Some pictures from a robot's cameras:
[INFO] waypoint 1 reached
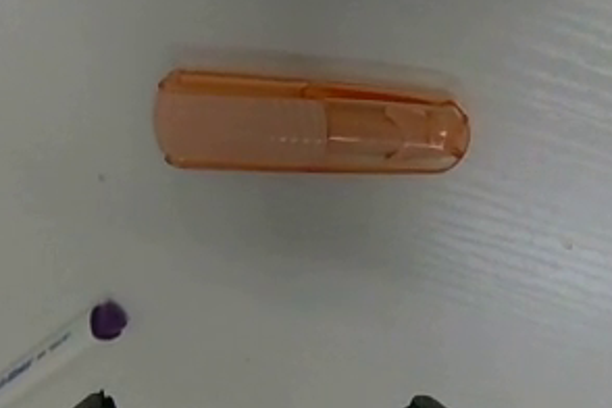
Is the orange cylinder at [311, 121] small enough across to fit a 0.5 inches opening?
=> no
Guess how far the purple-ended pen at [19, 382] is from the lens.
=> 11.7 inches
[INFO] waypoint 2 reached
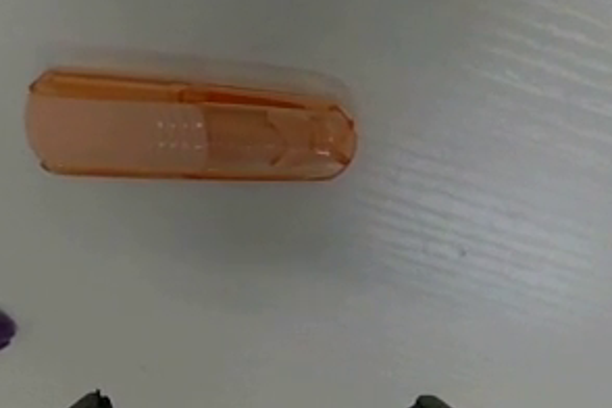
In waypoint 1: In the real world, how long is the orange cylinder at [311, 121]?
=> 3.3 inches
